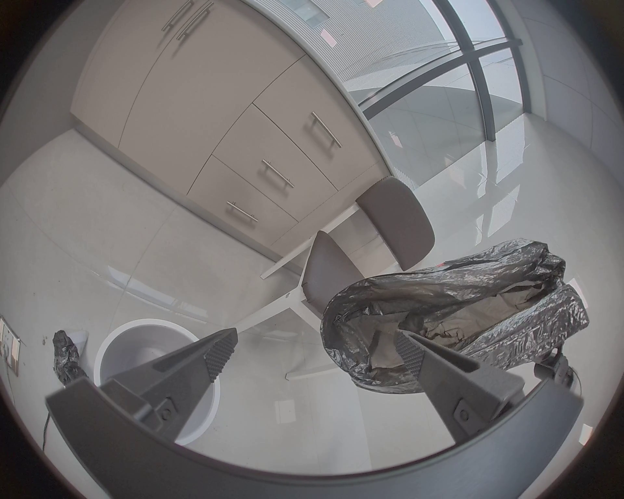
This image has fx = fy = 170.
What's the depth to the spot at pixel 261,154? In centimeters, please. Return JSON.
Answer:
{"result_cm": 51.7}
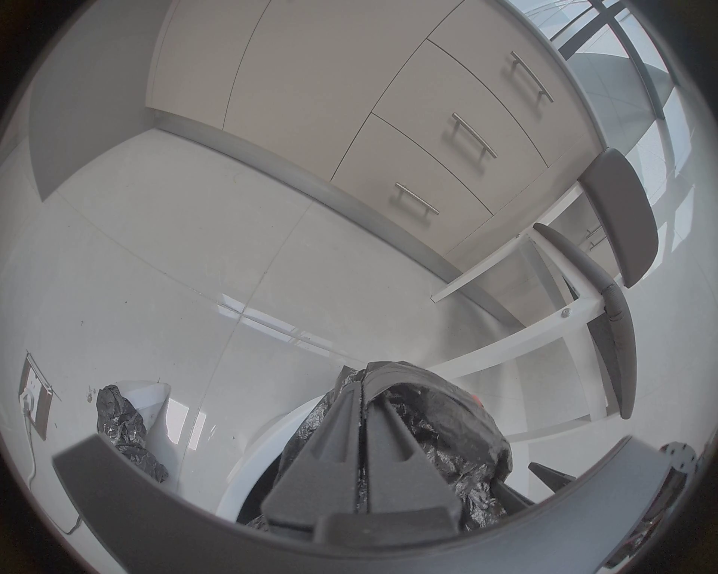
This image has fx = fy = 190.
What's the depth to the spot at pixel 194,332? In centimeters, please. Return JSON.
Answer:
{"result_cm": 26.2}
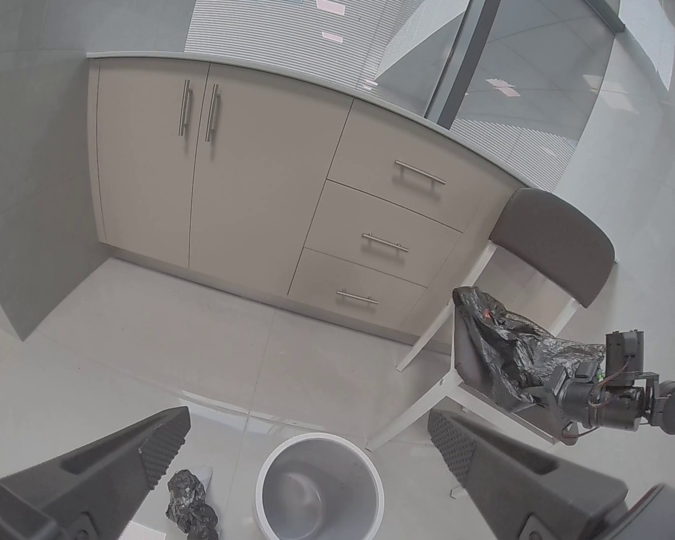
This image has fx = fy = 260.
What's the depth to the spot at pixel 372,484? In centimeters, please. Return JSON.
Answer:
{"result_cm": 38.2}
